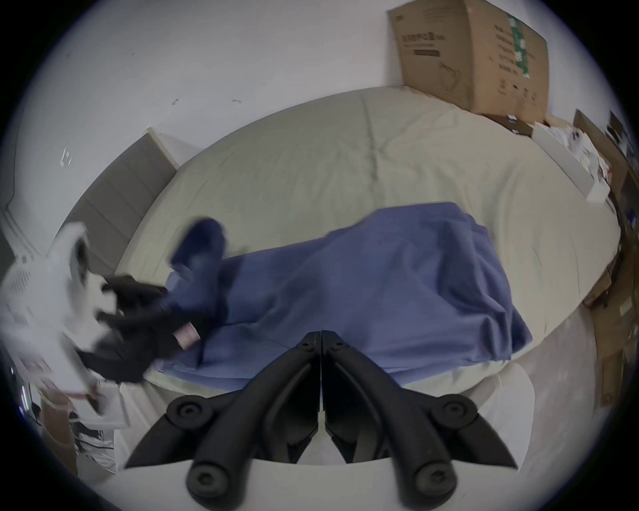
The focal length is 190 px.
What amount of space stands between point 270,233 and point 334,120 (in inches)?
17.60

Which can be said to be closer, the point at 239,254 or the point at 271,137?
the point at 239,254

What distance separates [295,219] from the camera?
270 millimetres

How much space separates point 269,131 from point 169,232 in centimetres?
49.7

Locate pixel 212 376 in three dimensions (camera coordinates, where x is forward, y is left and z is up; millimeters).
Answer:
(159, 118, -133)

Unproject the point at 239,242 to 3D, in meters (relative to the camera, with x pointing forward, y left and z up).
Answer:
(0.282, 0.127, 0.021)

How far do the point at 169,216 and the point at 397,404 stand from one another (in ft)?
2.232

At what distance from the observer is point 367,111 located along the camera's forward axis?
466mm

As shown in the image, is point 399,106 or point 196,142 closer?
point 399,106

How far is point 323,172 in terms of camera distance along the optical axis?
0.319 meters

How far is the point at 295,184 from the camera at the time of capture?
1.062ft

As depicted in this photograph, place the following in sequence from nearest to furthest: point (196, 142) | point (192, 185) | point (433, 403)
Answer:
point (433, 403) → point (192, 185) → point (196, 142)

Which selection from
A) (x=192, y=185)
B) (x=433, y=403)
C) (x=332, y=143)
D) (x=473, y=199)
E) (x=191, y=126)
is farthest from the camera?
(x=191, y=126)

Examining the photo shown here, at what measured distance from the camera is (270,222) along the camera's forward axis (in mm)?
284

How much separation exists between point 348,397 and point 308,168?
1.183 ft

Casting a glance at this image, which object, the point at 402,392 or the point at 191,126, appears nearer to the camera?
the point at 402,392

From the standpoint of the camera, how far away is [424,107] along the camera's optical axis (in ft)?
1.376

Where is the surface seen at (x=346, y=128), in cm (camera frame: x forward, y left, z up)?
(41.2, -7.0, 32.6)

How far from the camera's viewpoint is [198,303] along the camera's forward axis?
160 millimetres

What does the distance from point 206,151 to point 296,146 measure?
2.486 feet

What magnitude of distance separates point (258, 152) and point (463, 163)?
513 mm

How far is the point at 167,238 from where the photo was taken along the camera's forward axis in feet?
1.285

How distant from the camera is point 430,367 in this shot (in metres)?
0.123
